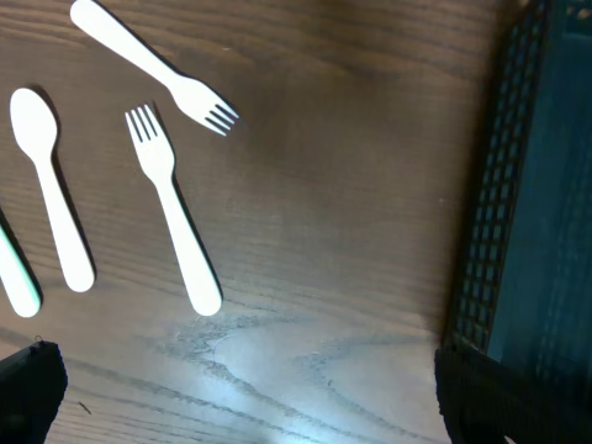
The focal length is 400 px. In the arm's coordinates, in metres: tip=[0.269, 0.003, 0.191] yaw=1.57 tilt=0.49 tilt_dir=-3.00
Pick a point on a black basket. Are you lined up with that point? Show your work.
Black basket: pixel (542, 308)
Going straight down, the gripper lands at: (262, 276)
Offset right in the image ≈ 0.195 m
Offset up in the image ≈ -0.019 m
Image right, in the arm's axes = (cos(yaw), sin(yaw)) = (cos(1.57), sin(1.57)) = (0.001, 1.000)
Image up, in the arm's axes = (-sin(yaw), cos(yaw)) = (-1.000, 0.001)
Move = offset right × image right + offset up × image up = 0.195 × (0.001, 1.000) + (-0.019) × (-1.000, 0.001) = (0.019, 0.195) m
New position = tip + move = (0.269, 0.003) + (0.019, 0.195) = (0.288, 0.198) m
Distance to move = √(0.019² + 0.195²) = 0.196 m
Lined up (within 0.02 m)? 0.196 ≥ 0.02, so no
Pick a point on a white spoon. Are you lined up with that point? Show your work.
White spoon: pixel (35, 125)
Going straight down, the gripper lands at: (262, 276)
Offset right in the image ≈ -0.179 m
Offset up in the image ≈ 0.114 m
Image right, in the arm's axes = (cos(yaw), sin(yaw)) = (cos(1.57), sin(1.57)) = (0.001, 1.000)
Image up, in the arm's axes = (-sin(yaw), cos(yaw)) = (-1.000, 0.001)
Move = offset right × image right + offset up × image up = -0.179 × (0.001, 1.000) + 0.114 × (-1.000, 0.001) = (-0.114, -0.179) m
New position = tip + move = (0.269, 0.003) + (-0.114, -0.179) = (0.155, -0.176) m
Distance to move = √((-0.114)² + (-0.179)²) = 0.212 m
Lined up (within 0.02 m)? 0.212 ≥ 0.02, so no
